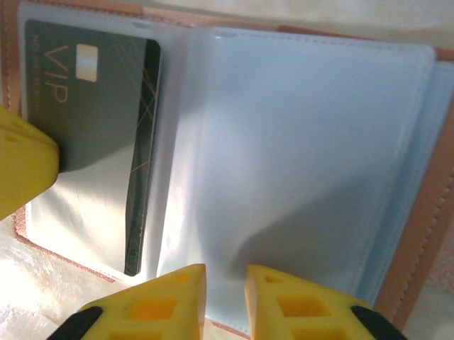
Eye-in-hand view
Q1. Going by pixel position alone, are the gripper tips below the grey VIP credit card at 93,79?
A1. yes

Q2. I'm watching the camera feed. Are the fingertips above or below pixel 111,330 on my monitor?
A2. above

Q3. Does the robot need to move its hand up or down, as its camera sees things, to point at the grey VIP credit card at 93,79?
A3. up

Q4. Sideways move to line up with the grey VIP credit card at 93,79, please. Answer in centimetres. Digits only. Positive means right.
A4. -4.6

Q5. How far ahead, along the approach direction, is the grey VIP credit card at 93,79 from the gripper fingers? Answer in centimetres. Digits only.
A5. 3.0

